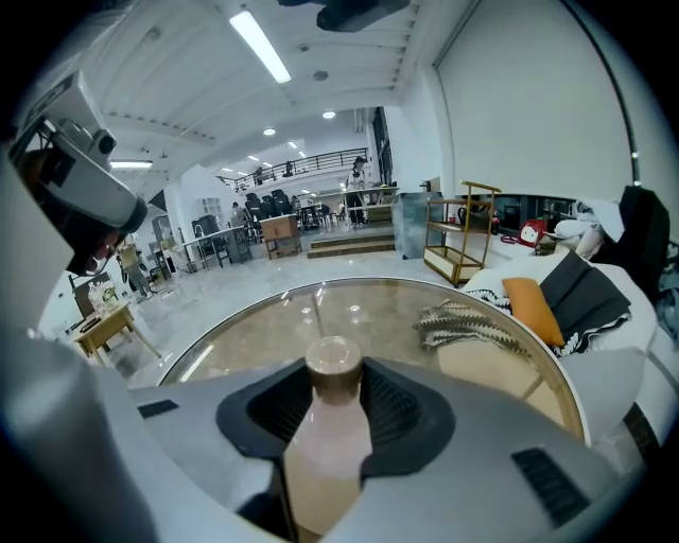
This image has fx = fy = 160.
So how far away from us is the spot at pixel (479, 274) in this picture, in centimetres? 71.7 cm.
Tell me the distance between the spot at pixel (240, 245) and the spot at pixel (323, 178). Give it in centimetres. Close to 294.5 cm.
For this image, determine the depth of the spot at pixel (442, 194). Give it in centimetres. 155.6 cm, roughly.
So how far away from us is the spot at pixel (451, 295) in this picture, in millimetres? 300 mm from the camera.
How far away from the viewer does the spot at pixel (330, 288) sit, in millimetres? Estimated at 423 mm.
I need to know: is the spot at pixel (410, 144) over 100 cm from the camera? yep
